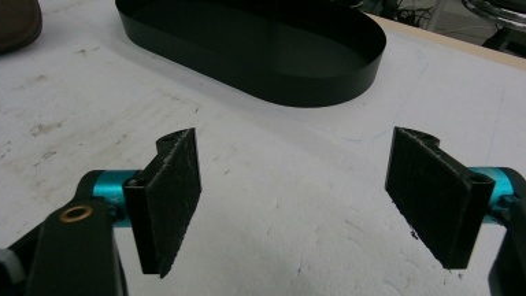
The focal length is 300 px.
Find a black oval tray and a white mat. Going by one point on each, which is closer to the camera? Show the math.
Black oval tray: at (302, 88), depth ≈ 23.6 cm
White mat: at (266, 273), depth ≈ 15.7 cm
Depths: 15.7 < 23.6
Closer: white mat
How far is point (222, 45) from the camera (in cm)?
31.3
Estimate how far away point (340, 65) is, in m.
0.295
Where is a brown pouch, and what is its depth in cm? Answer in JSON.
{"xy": [7, 23], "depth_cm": 27.5}
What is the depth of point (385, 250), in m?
0.167
